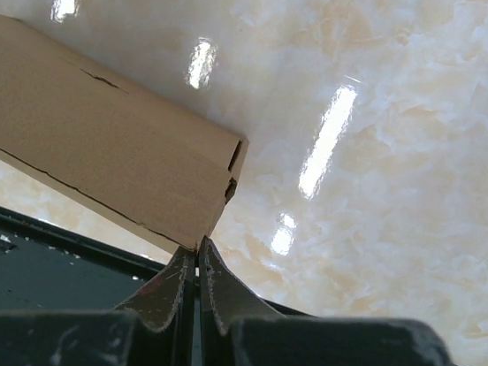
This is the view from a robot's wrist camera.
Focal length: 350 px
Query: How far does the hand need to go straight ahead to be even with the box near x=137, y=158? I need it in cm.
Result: Roughly 2.4 centimeters.
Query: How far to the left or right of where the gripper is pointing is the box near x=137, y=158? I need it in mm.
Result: 25 millimeters left.
